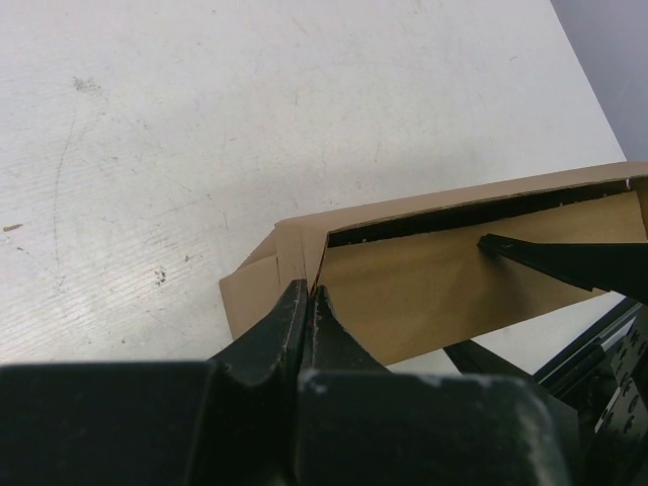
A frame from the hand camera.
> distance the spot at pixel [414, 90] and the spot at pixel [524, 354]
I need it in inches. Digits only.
12.7
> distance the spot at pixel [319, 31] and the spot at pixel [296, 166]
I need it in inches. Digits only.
6.1
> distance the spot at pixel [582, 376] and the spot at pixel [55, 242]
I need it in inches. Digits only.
21.8
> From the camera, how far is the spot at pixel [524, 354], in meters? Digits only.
0.444
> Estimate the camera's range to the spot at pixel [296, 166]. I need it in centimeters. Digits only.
38.3
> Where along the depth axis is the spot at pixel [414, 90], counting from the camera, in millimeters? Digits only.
451
